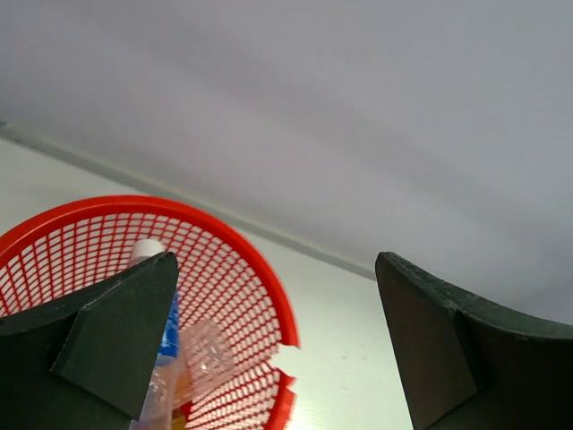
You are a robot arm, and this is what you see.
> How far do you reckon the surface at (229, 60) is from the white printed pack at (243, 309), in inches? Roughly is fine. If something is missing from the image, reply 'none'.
none
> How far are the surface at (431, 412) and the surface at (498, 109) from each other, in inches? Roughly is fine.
about 21 in
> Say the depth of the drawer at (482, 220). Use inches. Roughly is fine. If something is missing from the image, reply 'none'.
none
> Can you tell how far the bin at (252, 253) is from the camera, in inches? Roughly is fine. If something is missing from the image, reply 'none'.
about 14 in
